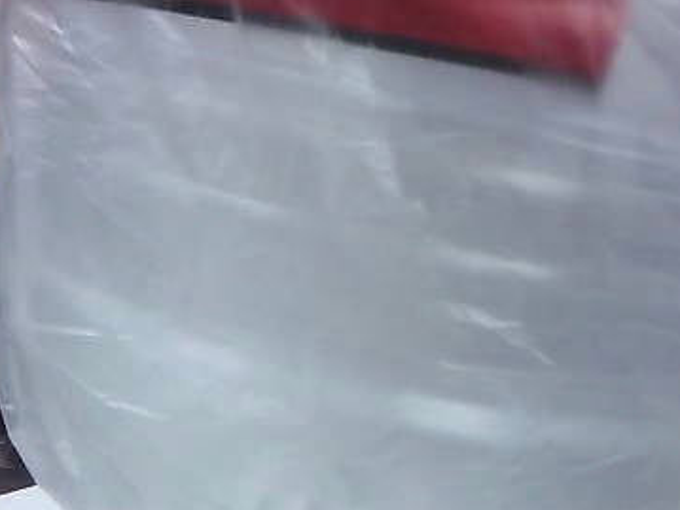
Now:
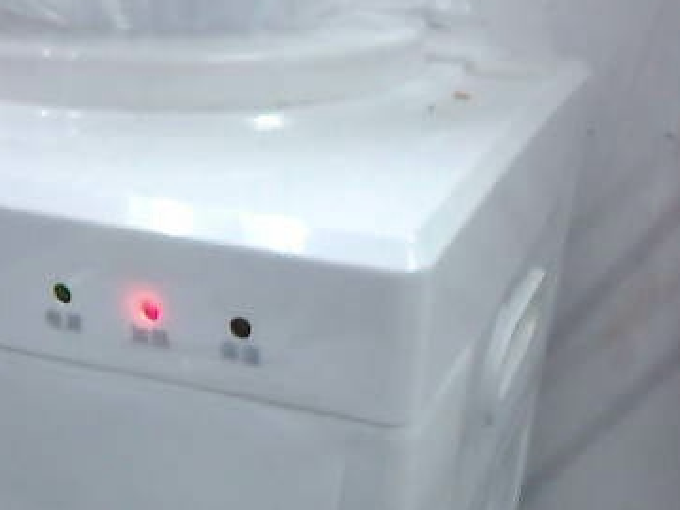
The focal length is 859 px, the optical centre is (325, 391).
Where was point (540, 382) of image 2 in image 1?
out of view
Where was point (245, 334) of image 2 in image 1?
out of view
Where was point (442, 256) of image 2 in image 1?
out of view
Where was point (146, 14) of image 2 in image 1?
out of view
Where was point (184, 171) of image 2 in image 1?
out of view
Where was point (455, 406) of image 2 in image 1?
out of view
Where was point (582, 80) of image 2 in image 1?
out of view
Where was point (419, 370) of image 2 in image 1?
out of view
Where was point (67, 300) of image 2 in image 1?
out of view
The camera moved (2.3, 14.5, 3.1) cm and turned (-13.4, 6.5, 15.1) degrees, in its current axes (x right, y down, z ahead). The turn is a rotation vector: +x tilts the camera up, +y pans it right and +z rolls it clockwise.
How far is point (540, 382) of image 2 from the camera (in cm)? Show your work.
Match in image 1: out of view, so can't triangulate
Depth by eye ≈ 51.4 cm
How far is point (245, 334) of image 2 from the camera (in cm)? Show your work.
Match in image 1: out of view, so can't triangulate
Depth by eye ≈ 19.9 cm
